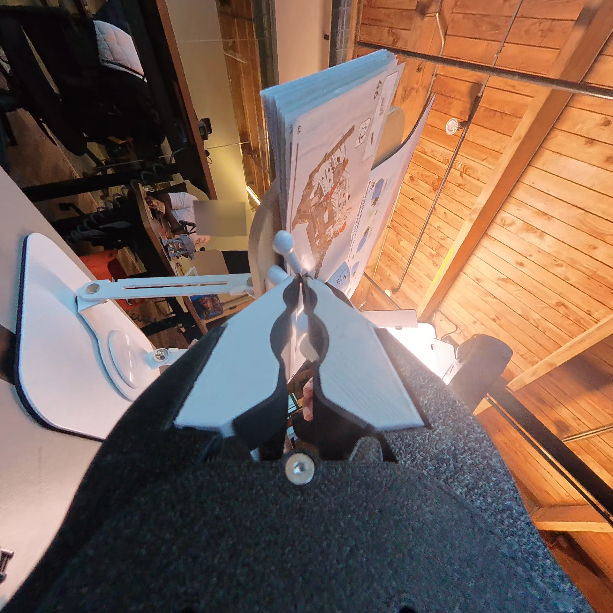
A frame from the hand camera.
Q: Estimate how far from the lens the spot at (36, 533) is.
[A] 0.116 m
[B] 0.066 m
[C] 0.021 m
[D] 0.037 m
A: [A]
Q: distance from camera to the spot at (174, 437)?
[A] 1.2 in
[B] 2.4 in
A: [B]
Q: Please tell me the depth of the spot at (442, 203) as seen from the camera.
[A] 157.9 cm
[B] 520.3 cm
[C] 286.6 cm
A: [C]
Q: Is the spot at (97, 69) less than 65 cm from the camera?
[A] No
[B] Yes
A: [A]
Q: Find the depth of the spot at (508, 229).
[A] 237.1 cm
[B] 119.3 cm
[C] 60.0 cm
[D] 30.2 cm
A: [A]
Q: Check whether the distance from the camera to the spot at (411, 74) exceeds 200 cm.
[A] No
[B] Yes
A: [B]
